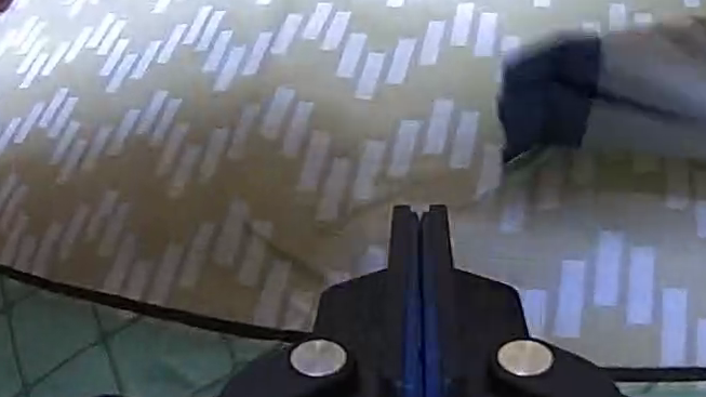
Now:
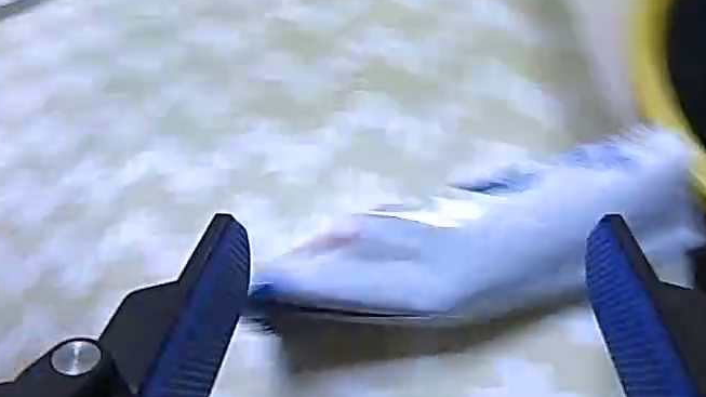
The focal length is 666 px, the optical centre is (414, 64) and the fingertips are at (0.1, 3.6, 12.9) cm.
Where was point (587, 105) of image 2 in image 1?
out of view
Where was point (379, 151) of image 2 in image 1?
out of view
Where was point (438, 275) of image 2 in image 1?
out of view
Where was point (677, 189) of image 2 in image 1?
out of view
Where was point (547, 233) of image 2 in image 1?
out of view
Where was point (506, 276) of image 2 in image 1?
out of view
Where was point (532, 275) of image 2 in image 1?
out of view
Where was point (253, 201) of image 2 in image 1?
[480, 13]
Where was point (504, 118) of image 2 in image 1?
out of view
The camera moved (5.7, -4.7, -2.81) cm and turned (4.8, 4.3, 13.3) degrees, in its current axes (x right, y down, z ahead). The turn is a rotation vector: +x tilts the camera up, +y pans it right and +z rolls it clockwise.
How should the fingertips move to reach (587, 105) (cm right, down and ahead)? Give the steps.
Match in image 1: out of view, so can't triangulate
Depth ≈ 22.5 cm
Right of the camera ≈ 6.0 cm
Down from the camera ≈ 1.4 cm
Offset = (right, down, depth) − fingertips = (6.0, 1.4, 22.5) − (0.1, 3.6, 12.9) = (5.9, -2.2, 9.6) cm
If I closed now, would that point be between the fingertips? no
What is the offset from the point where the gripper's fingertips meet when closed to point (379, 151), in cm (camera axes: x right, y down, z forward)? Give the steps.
Match in image 1: out of view, so can't triangulate
Depth ≈ 21.6 cm
Right of the camera = (x − centre x) × depth / focal length = (379 − 414) × 21.6 / 666 = -1.1 cm
Down from the camera = (y − centre y) × depth / focal length = (151 − 64) × 21.6 / 666 = 2.8 cm
Offset = (right, down, depth) − fingertips = (-1.1, 2.8, 21.6) − (0.1, 3.6, 12.9) = (-1.2, -0.8, 8.7) cm
If I closed now, would that point be between the fingertips? no
